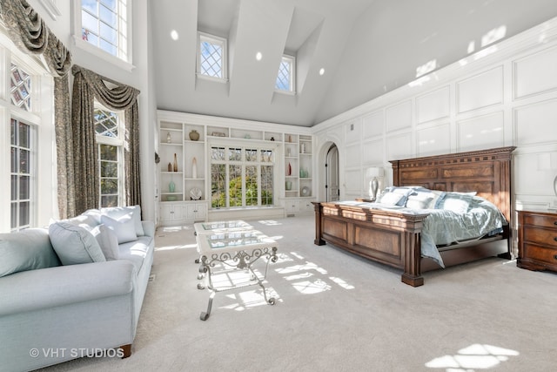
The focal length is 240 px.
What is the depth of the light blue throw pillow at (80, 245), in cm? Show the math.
Opposite edges: (49, 226), (105, 260)
Physical span ~ 44.8 cm
Span in pixels = sqrt((105 - 49)**2 + (260 - 226)**2) = 66 px
Depth = focal length * physical span / span in pixels = 240 * 44.8 / 66 = 162.9 cm
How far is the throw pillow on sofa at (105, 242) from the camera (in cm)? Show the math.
Opposite edges: (99, 225), (117, 259)
Physical span ~ 30.5 cm
Span in pixels = sqrt((117 - 99)**2 + (259 - 225)**2) = 38 px
Depth = focal length * physical span / span in pixels = 240 * 30.5 / 38 = 192.6 cm
